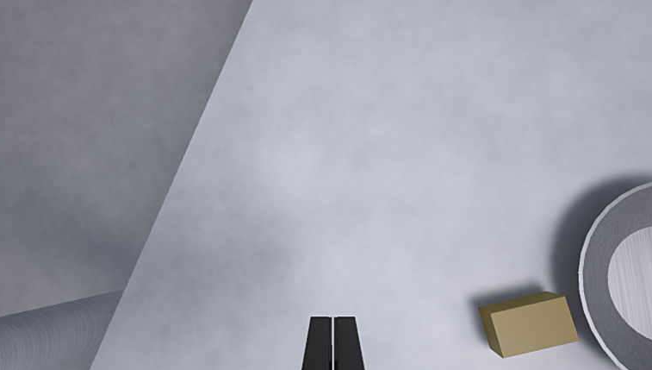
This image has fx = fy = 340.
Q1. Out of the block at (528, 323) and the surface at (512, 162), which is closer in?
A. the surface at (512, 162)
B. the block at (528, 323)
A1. B. the block at (528, 323)

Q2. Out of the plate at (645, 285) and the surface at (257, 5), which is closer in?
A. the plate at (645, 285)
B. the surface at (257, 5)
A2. A. the plate at (645, 285)

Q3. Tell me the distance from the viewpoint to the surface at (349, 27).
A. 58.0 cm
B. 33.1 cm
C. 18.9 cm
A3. B. 33.1 cm

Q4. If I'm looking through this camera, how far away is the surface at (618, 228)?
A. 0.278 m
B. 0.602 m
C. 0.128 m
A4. A. 0.278 m

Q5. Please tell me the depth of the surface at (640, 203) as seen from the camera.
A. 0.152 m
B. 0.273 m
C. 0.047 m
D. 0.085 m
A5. B. 0.273 m

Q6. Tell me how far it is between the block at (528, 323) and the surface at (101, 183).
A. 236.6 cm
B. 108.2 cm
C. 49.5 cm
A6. B. 108.2 cm

